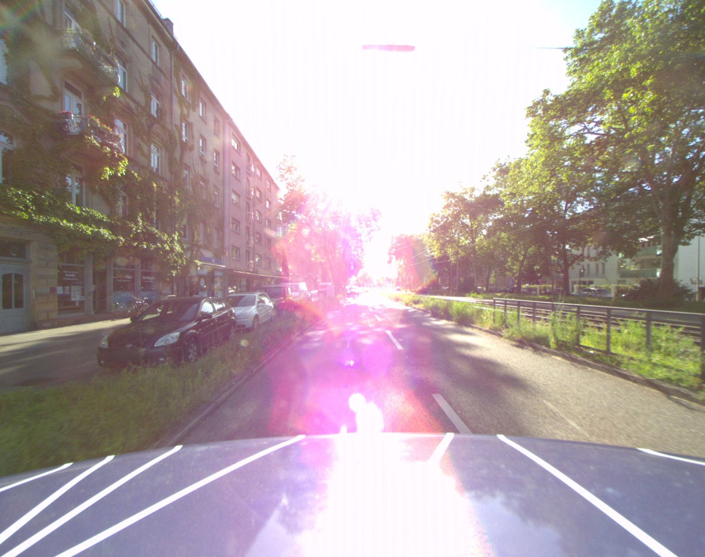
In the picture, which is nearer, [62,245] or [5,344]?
[5,344]

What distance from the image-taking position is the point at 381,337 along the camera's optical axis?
10.2 meters

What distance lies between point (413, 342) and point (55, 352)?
1054 cm

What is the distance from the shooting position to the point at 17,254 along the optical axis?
1119cm

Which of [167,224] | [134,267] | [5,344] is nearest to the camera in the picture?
[5,344]

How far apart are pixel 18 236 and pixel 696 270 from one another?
61001mm

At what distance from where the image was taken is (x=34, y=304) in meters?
10.9

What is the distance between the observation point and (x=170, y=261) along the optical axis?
61.6 ft

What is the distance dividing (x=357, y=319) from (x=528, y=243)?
25159 millimetres

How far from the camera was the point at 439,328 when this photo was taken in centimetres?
1186

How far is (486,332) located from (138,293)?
17824 mm

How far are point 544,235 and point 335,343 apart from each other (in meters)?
32.4

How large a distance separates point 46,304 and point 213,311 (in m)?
8.69

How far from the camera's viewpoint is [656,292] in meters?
23.0

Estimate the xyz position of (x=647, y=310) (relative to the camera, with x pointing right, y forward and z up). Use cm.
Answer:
(1968, 1916, -214)

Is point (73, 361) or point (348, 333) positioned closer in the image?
point (73, 361)

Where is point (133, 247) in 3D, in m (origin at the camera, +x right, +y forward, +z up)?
(-11.69, 15.60, 1.61)

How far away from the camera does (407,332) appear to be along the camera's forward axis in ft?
36.1

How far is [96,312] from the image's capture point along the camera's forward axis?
1422 cm

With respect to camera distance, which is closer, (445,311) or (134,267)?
(445,311)

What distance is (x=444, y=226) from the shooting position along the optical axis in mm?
47190

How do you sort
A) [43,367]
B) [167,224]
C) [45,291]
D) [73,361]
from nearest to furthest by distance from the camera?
[43,367]
[73,361]
[45,291]
[167,224]

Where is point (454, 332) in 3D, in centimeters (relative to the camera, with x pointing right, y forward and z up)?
(382, 1072, -202)
